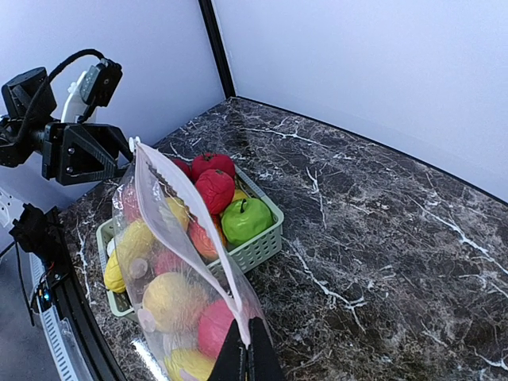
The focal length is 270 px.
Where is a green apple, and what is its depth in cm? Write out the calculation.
Position in the image: (248, 217)
Edge pixels: (223, 231), (266, 206)
Size in pixels = √((266 - 223)² + (231 - 206)²) = 50 px
Actual size ≈ 7.4 cm
Depth = focal length · actual size / size in pixels = 270 · 7.4 / 50 = 40.0 cm
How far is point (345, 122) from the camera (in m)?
0.670
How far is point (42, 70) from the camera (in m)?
0.251
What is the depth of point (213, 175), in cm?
40.8
